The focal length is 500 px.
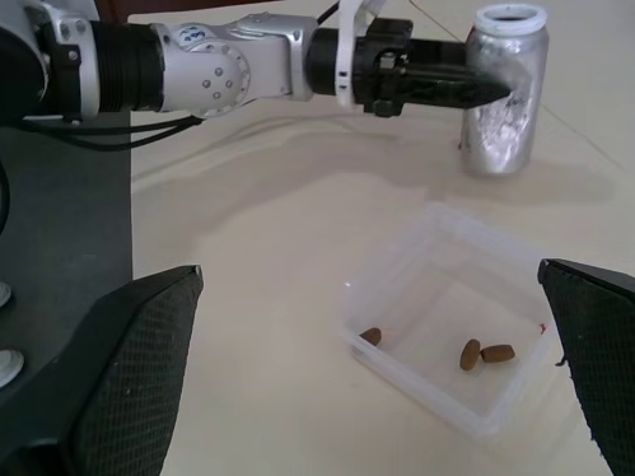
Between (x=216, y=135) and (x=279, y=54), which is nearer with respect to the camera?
(x=279, y=54)

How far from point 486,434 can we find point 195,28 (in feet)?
0.995

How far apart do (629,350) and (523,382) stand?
0.716ft

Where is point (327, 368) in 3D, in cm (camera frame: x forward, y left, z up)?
(28.8, -0.6, -7.4)

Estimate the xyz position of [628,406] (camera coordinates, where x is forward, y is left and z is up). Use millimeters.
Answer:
(73, -46, -25)

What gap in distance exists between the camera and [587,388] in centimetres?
8.4

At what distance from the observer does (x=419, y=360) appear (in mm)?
286

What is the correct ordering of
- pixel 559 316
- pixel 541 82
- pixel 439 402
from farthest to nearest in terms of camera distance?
pixel 541 82, pixel 439 402, pixel 559 316

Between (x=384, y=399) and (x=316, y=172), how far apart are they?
210 mm

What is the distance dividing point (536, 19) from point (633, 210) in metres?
0.171

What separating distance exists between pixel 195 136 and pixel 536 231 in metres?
0.301

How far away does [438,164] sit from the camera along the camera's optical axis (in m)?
0.424

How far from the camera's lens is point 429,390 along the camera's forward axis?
266 millimetres

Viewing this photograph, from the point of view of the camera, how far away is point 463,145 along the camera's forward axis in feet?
1.260

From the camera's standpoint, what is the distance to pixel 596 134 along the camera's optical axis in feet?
1.496

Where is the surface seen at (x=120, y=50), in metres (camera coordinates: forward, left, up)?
(0.311, 0.121, 0.116)

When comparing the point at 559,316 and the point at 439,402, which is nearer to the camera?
the point at 559,316

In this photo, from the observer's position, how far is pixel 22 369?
1.180 m

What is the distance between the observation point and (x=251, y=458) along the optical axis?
0.251 meters

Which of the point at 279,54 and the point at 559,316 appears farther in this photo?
the point at 279,54

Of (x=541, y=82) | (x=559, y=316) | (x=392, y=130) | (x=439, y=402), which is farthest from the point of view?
(x=392, y=130)

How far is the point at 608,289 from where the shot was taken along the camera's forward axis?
0.260 ft

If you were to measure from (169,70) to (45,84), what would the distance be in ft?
0.244
